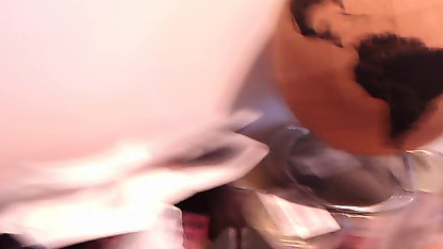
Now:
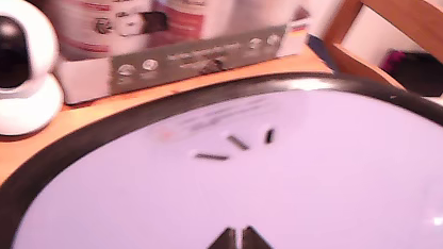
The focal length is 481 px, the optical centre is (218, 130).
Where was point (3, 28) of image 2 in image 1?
out of view
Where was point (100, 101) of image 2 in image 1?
out of view
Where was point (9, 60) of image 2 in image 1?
out of view
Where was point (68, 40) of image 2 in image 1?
out of view
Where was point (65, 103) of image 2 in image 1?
out of view
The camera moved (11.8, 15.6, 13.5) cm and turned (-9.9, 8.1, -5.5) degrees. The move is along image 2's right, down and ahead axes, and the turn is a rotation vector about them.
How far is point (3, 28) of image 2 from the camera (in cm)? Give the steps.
Same point in image 1: out of view, so can't triangulate
Estimated depth ≈ 38.4 cm
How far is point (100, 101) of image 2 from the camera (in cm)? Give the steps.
Same point in image 1: out of view, so can't triangulate
Estimated depth ≈ 48.4 cm
